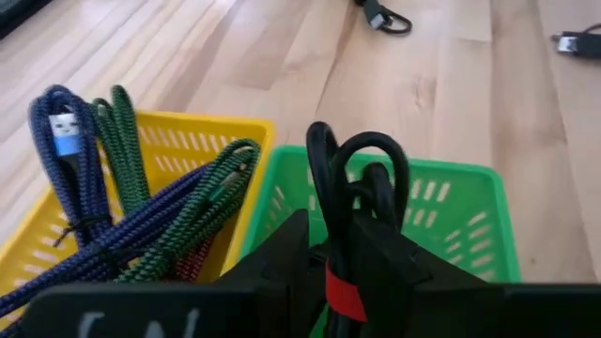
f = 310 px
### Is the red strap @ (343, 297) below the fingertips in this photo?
Yes.

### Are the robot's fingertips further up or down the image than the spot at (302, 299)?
Up.

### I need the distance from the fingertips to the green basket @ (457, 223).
9.0 cm.

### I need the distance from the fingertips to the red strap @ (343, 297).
2.4 cm.

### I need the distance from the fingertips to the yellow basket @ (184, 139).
11.9 cm.

